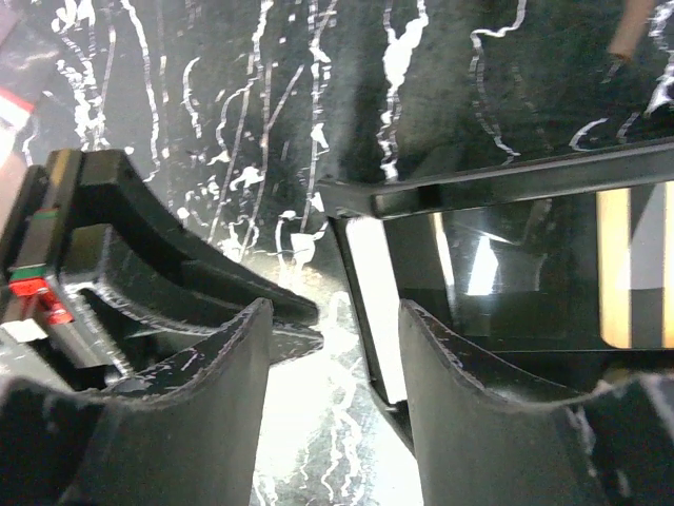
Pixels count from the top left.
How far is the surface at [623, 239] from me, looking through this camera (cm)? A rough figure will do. Somewhere near 17 cm.
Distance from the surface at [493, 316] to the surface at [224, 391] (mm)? It's about 155 mm.
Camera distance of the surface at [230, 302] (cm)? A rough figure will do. That's 18 cm.
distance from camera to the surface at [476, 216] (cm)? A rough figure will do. I'd estimate 19 cm.
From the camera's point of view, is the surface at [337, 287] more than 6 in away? Yep.
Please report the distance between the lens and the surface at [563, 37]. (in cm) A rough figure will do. It's 16 cm away.
